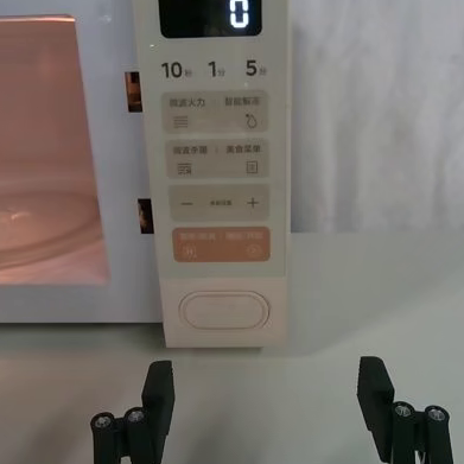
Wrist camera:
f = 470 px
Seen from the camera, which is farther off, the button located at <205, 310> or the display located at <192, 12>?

The button

